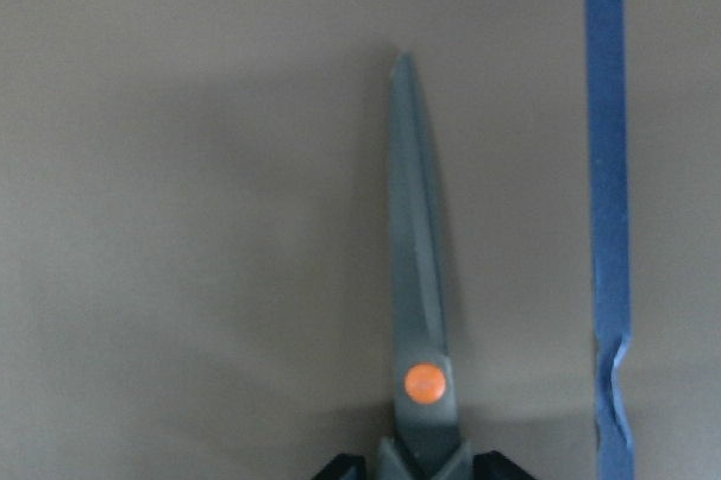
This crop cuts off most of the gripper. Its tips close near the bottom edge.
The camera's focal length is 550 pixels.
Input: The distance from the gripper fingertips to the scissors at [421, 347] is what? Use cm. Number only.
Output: 4.5
